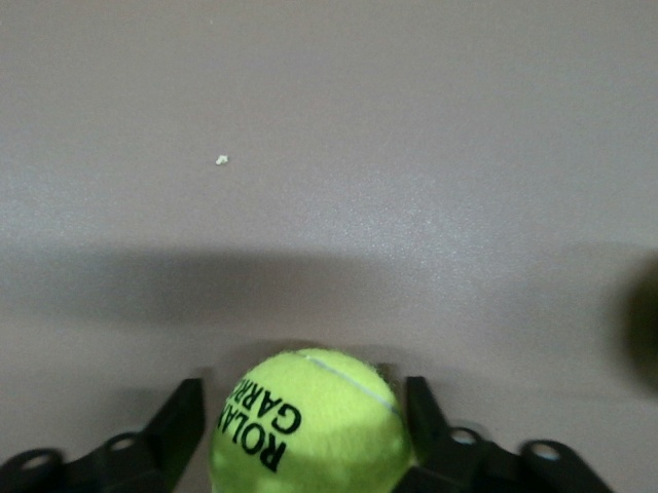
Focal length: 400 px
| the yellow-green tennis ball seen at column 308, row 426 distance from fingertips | 2.2 inches |
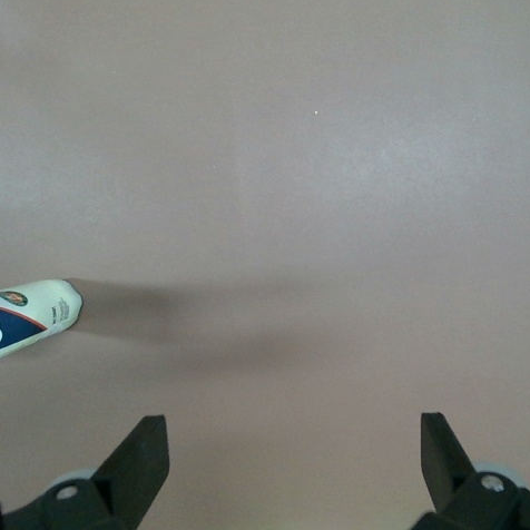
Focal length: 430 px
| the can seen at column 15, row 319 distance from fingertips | 17.3 inches |
